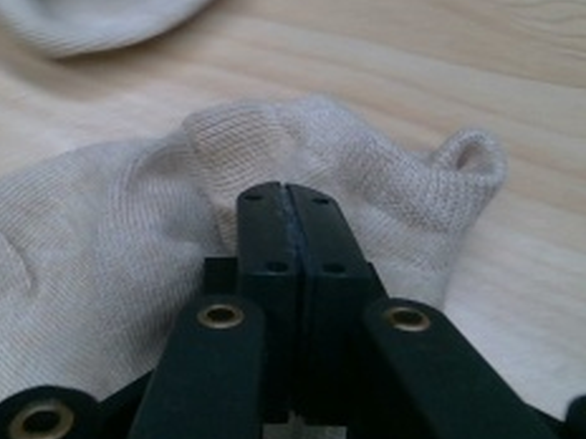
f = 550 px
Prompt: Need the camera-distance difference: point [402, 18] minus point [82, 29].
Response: 3.2 cm more distance.

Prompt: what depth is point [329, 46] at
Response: Somewhere near 14.7 cm.

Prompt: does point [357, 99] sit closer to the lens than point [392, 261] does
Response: No.

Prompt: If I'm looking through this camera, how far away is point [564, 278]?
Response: The depth is 12.7 cm.

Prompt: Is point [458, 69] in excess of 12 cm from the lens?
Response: Yes.

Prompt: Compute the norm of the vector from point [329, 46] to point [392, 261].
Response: Estimated: 7.2 cm.

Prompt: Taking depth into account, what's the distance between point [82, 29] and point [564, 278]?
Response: ~12.3 cm

